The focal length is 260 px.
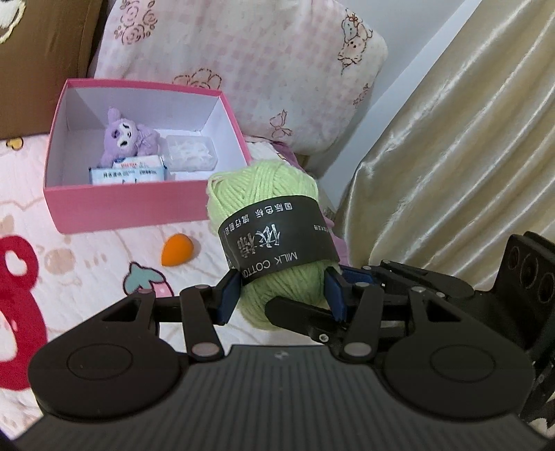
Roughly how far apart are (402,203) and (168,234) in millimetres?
682

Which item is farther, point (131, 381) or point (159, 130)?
point (159, 130)

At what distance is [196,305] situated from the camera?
3.33 inches

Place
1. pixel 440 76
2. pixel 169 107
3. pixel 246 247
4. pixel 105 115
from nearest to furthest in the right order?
pixel 246 247 < pixel 105 115 < pixel 169 107 < pixel 440 76

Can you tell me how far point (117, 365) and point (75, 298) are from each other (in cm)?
29.1

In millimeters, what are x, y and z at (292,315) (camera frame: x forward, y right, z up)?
(134, 6, -54)

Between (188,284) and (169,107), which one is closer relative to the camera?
(188,284)

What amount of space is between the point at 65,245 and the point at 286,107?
48.7 centimetres

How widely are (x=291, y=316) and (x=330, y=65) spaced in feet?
1.689

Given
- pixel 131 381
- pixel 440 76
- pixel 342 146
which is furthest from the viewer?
pixel 342 146

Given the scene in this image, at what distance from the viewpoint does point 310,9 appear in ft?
1.172

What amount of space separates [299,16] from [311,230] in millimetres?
425

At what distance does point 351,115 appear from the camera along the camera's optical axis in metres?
0.648

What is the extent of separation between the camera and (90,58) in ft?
0.923

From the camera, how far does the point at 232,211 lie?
0.154 metres

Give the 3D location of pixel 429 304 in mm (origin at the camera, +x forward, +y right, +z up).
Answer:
(80, 55, -33)

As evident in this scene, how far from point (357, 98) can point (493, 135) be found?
41.1 cm

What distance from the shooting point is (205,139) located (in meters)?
0.452

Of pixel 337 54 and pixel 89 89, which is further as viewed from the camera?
pixel 337 54

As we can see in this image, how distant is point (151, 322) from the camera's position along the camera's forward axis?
0.239 feet

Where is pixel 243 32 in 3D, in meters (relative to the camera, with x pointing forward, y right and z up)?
(0.356, -0.062, 0.310)

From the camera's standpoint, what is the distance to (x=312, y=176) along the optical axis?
1.093m

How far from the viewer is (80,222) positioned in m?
0.256
